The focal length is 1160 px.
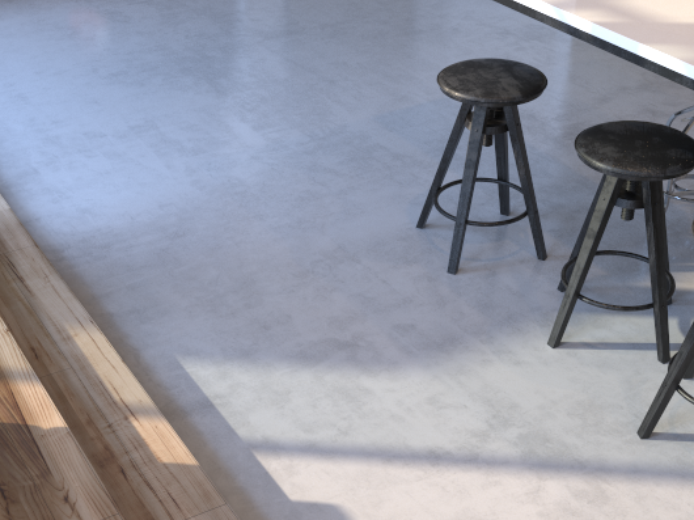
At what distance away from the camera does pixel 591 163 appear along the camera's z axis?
11.0ft

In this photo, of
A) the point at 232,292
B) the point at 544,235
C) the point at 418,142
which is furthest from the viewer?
the point at 418,142

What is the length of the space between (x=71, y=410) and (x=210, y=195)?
1.48 m

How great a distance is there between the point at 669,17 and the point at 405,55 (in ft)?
7.65

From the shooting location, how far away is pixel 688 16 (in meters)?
3.51

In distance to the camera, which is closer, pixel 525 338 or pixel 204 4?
pixel 525 338

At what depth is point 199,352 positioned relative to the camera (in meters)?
3.60

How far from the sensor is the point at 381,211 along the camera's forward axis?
173 inches

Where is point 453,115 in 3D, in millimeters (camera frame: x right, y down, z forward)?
(459, -624, 5114)

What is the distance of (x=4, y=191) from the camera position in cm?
453

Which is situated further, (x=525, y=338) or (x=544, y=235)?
(x=544, y=235)

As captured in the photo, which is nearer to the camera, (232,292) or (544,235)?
(232,292)

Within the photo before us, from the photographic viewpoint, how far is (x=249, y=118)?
511 cm

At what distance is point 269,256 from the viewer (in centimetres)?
411

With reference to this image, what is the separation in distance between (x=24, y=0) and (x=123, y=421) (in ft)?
13.2

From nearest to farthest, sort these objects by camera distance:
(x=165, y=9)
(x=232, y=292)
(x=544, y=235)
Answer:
(x=232, y=292)
(x=544, y=235)
(x=165, y=9)

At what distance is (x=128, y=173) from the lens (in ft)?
15.3

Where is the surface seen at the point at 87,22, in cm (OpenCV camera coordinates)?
(-139, -127, 618)

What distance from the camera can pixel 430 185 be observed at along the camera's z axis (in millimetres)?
4562

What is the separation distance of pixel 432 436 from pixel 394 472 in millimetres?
186

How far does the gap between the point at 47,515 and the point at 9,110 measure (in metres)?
2.94

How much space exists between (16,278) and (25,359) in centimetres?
63

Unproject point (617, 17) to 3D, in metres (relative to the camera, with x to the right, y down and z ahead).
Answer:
(0.79, -0.71, 3.51)
